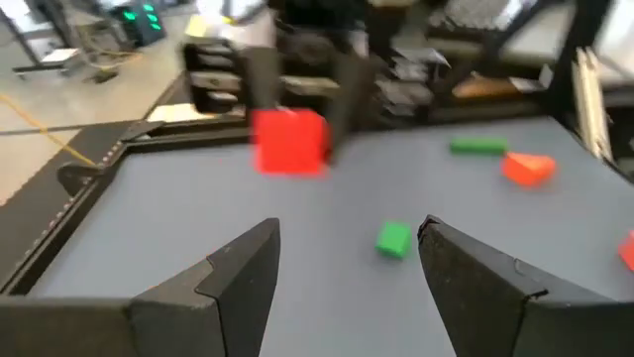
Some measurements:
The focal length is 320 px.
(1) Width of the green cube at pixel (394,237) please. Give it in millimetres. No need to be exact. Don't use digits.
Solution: Thirty-three millimetres
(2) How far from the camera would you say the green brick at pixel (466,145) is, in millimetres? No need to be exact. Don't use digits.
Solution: Four hundred seventy-two millimetres
